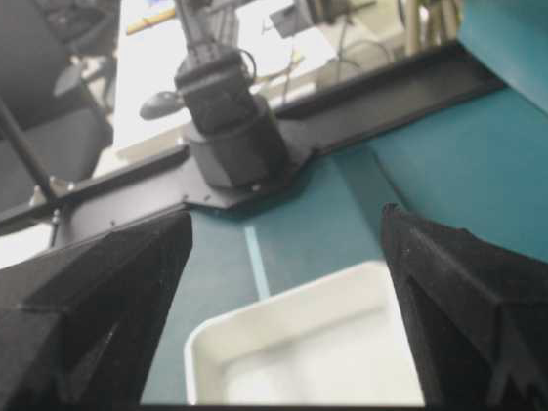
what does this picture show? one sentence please a view between two dark gripper fingers of an empty white tray on a blue-green surface, with a dark rail and a cluttered desk behind it.
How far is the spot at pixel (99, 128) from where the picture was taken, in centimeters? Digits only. 173.0
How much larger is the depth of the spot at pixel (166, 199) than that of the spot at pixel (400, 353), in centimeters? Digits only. 31.2
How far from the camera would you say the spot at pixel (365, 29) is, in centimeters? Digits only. 119.4
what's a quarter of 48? it's 12
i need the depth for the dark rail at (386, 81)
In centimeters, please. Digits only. 94.3
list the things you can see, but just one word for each gripper, tray, rail, mouse, desk, chair, papers
